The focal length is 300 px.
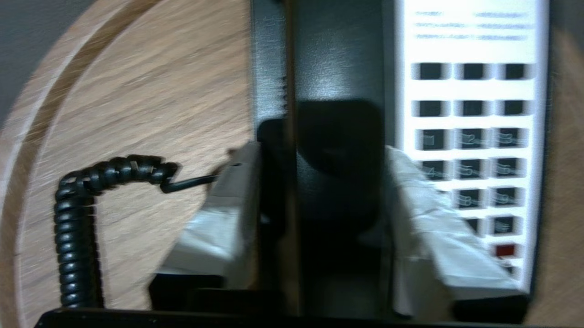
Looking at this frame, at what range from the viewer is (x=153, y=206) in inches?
6.44

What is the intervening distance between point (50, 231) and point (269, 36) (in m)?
0.155

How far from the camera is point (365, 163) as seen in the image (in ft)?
0.322

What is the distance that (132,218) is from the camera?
0.531 ft

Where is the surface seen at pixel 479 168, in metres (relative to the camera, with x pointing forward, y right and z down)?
(0.143, 0.091, 0.000)

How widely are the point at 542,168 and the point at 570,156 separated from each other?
0.078 metres

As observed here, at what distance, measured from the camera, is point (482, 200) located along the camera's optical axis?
0.145 metres

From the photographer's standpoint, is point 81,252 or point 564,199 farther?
point 564,199

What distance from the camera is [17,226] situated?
0.154 meters

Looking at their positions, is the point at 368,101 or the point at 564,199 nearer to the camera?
the point at 368,101

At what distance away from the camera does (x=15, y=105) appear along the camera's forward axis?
15.0cm

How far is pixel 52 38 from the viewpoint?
16.1cm

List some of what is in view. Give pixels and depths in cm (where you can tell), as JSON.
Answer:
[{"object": "keypad", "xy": [469, 136], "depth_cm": 14.0}, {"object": "handset", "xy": [337, 68], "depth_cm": 9.3}, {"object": "cord", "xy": [73, 237]}]

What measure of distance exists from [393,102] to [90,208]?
6.37 inches

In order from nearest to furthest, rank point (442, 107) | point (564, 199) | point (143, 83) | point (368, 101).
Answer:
point (368, 101) → point (442, 107) → point (143, 83) → point (564, 199)

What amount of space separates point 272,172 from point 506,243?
13.1 centimetres

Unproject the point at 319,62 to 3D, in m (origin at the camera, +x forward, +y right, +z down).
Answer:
(0.093, 0.009, -0.033)

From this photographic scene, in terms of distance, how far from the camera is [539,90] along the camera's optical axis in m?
0.142
